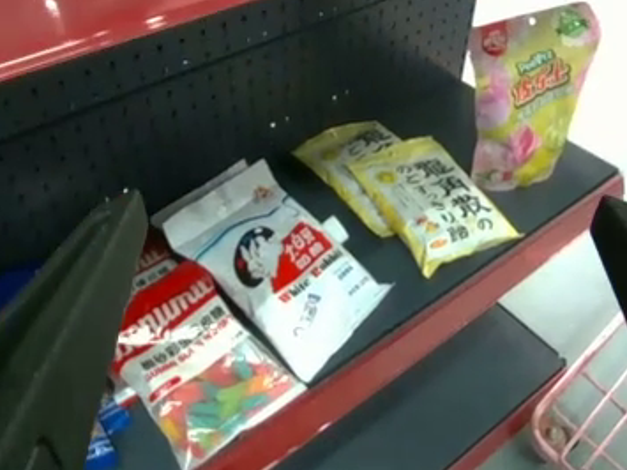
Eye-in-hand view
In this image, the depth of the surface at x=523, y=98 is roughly 0.639 metres.
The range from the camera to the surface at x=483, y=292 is 0.625 metres.
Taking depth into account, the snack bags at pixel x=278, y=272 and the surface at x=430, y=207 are 0.196 metres apart.
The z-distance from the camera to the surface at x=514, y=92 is 0.632 metres.
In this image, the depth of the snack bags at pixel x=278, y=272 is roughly 0.567 metres.
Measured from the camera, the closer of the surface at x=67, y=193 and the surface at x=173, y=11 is the surface at x=173, y=11.
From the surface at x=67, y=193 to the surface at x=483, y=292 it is 0.449 metres.
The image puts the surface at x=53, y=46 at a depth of 0.204 metres.
